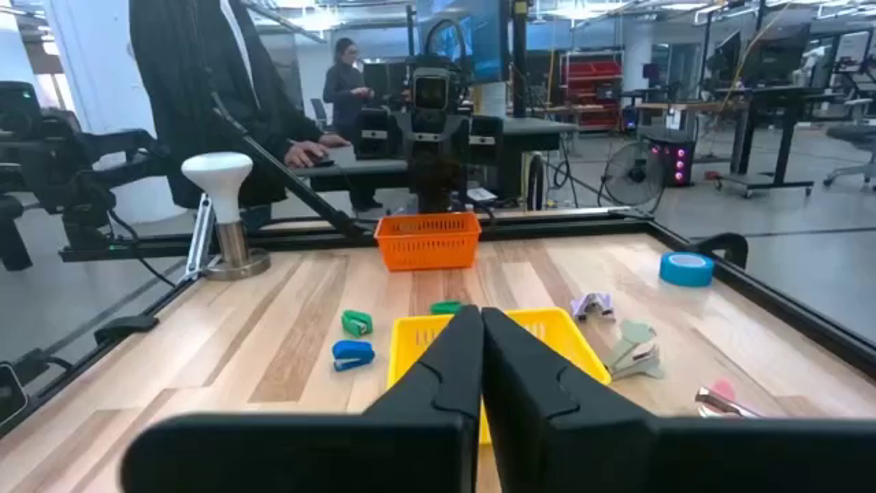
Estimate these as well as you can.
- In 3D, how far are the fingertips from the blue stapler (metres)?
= 0.334
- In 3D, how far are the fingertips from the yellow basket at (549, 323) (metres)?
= 0.298
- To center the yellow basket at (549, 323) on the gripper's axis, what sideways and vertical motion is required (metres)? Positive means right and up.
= 0.087, -0.143
